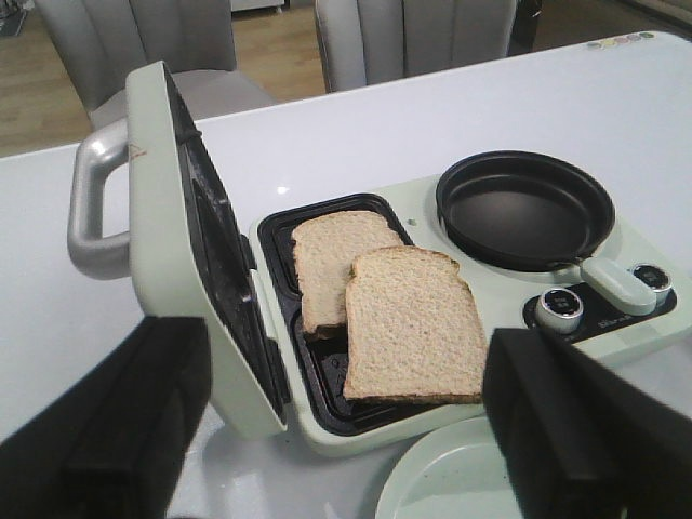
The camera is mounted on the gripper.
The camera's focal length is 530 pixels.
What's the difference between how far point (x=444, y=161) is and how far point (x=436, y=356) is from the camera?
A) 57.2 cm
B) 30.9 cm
B
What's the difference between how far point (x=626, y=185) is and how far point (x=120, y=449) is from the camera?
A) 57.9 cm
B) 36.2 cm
A
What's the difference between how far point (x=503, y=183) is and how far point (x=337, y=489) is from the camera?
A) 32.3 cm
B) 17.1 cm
B
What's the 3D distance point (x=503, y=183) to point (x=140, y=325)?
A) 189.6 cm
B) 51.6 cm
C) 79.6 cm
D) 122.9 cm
B
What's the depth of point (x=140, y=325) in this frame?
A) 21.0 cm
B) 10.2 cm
B
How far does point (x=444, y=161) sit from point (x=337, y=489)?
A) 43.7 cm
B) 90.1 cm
A
